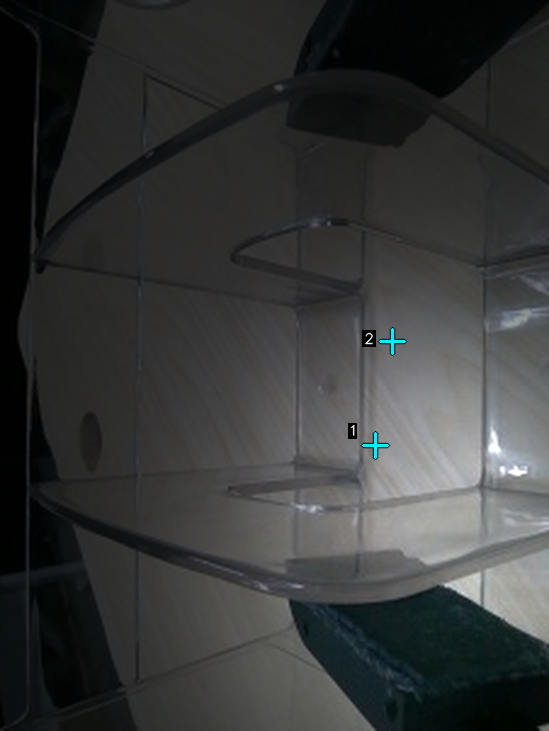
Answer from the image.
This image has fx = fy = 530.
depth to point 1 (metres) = 0.22
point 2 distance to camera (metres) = 0.22
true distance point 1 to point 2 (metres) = 0.04
